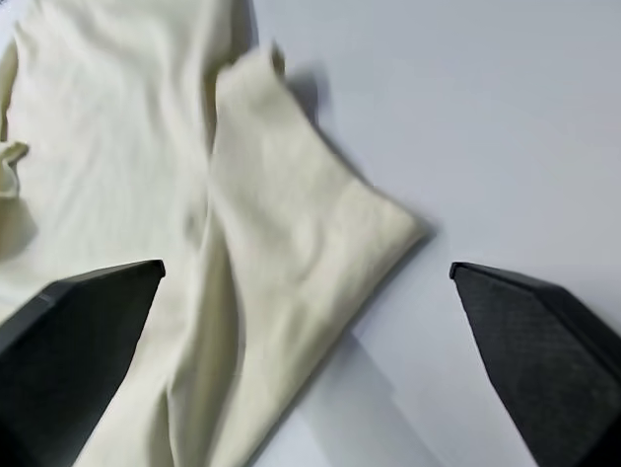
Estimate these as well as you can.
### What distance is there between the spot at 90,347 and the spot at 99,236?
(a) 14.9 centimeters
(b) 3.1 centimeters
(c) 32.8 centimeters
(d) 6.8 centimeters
(a)

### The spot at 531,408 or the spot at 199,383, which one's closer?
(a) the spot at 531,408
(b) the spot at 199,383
(a)

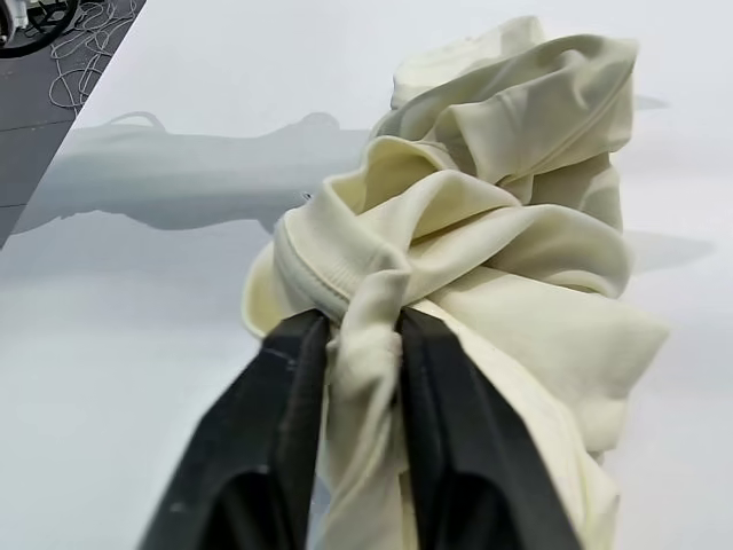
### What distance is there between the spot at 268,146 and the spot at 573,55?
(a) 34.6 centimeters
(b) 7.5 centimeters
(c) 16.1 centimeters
(c)

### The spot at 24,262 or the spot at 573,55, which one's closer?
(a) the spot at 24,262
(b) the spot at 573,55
(b)

